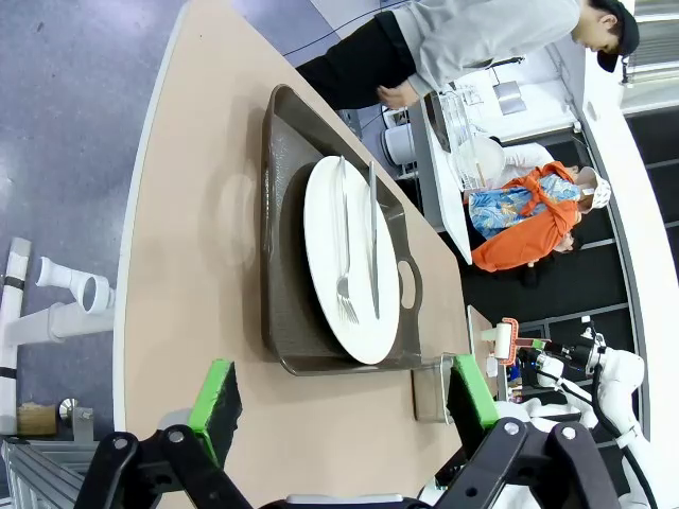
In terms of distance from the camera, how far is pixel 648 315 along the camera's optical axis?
347.9 cm

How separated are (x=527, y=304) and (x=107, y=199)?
4884 mm

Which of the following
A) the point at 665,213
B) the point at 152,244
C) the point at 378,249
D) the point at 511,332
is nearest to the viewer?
the point at 152,244

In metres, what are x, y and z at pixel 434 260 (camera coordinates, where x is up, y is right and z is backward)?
(0.000, 0.241, -0.952)

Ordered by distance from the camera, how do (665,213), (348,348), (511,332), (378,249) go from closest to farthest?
(348,348) < (378,249) < (511,332) < (665,213)

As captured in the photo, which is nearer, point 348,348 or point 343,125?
point 348,348

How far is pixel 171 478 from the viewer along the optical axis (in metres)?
0.087

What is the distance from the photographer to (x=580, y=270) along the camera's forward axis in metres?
4.318

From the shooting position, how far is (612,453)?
134.74 inches

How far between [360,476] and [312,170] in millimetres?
367

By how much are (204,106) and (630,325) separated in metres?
5.320

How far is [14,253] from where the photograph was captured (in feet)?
2.539

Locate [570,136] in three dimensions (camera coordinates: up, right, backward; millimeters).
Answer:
(1638, 3051, -4263)

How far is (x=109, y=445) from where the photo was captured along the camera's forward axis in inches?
3.30

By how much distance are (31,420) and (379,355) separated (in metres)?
0.911

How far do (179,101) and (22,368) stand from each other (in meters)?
0.926

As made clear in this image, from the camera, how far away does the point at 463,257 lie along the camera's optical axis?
1.631 meters

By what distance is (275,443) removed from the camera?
0.297 metres

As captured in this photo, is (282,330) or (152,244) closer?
(152,244)

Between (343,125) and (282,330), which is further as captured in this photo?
(343,125)

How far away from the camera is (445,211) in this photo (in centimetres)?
136.3

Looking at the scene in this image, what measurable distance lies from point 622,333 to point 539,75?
3.363 metres

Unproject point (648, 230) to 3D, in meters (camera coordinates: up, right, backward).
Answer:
(0.359, 3.730, -3.560)
